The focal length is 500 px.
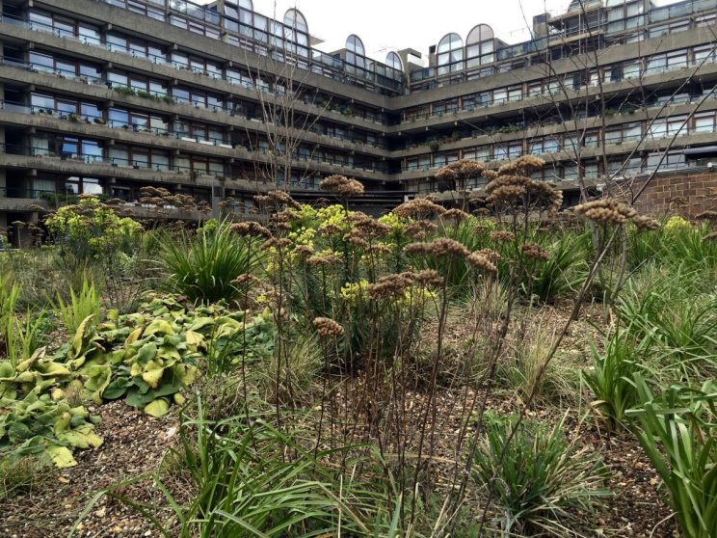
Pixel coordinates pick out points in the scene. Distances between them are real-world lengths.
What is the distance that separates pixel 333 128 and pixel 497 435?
163 feet

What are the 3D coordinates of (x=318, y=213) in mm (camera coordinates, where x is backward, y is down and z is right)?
(-5523, -615, -444)

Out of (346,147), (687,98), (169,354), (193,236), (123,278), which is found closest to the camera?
(169,354)

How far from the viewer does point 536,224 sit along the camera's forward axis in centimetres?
713

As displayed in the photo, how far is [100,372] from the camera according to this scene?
3461 mm

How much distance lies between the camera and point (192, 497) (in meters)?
2.17

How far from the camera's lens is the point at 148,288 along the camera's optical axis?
20.0 ft

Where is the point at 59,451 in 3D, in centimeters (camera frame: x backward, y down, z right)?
(-263, 96, -158)

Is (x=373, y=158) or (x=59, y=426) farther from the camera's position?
(x=373, y=158)

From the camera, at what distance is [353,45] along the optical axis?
54938 mm

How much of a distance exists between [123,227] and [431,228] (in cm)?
649

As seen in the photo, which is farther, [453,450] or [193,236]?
[193,236]

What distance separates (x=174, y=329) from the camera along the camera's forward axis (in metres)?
4.09

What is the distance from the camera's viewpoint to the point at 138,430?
9.75ft

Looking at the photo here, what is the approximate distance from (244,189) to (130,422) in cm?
3891

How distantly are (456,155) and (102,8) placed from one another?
31.7 meters

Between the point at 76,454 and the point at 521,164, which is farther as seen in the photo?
the point at 76,454

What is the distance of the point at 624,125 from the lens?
131 ft

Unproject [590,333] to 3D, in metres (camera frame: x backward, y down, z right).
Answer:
(-4.20, 0.54, 1.95)

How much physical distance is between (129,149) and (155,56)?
7553 mm

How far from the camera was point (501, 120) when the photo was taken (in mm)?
47875

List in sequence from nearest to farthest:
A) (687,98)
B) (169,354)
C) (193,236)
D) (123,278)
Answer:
(169,354) → (123,278) → (193,236) → (687,98)

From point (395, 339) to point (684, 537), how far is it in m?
2.05
